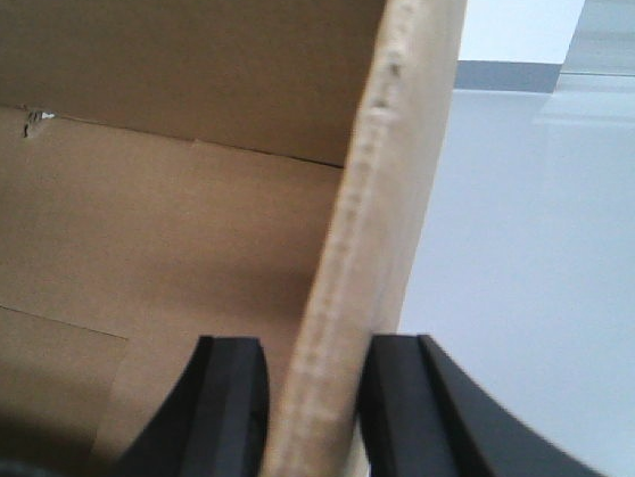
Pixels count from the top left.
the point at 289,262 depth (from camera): 32.7 centimetres
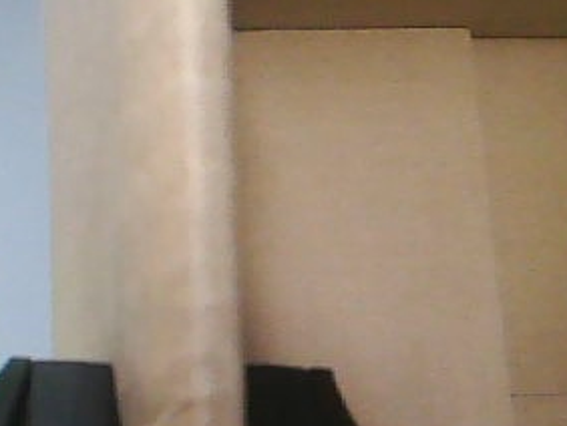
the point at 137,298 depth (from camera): 10.2 centimetres
